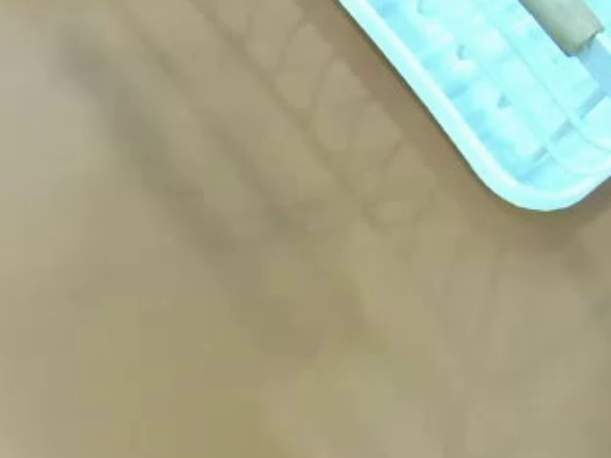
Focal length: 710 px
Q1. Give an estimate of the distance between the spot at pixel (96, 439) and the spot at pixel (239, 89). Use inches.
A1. roughly 6.5 in

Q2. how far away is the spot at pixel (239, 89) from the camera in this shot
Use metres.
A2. roughly 0.312 m

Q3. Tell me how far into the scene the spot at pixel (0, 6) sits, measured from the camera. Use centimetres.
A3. roughly 32.2 cm

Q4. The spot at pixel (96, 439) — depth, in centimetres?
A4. roughly 27.9 cm

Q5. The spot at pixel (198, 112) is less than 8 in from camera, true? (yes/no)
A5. no

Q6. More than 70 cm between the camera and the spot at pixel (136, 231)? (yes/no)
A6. no

